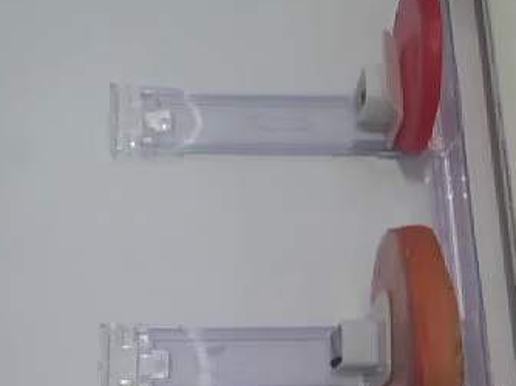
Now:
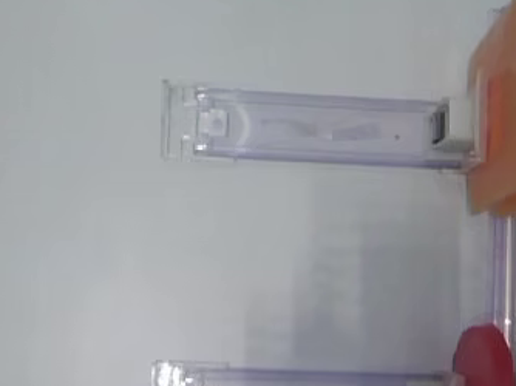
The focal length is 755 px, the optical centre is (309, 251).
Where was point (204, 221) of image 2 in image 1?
out of view
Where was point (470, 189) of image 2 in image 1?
out of view
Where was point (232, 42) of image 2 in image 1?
out of view
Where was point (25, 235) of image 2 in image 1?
out of view
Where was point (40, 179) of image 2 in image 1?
out of view
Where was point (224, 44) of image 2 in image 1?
out of view
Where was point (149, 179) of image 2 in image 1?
out of view
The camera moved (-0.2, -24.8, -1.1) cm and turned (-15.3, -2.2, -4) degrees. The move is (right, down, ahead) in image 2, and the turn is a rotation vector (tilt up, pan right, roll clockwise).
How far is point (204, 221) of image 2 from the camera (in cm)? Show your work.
Match in image 1: out of view, so can't triangulate
Estimated depth ≈ 38.0 cm
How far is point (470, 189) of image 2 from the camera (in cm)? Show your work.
Match in image 1: out of view, so can't triangulate
Estimated depth ≈ 37.9 cm
